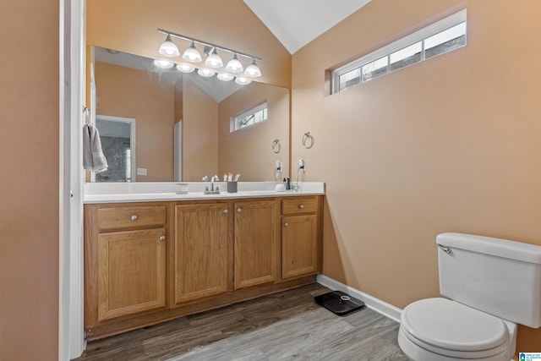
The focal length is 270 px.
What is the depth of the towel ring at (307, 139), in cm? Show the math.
Opposite edges: (308, 131), (308, 149)
Real size: about 17.8 cm
Size in the image = 149 - 131 = 18 px
Depth = focal length * real size / size in the image = 270 * 17.8 / 18 = 267.0 cm
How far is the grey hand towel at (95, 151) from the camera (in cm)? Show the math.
Opposite edges: (85, 123), (97, 173)
Real size: about 31.7 cm
Size in the image = sqrt((97 - 85)^2 + (173 - 123)^2) = 51 px
Depth = focal length * real size / size in the image = 270 * 31.7 / 51 = 167.8 cm
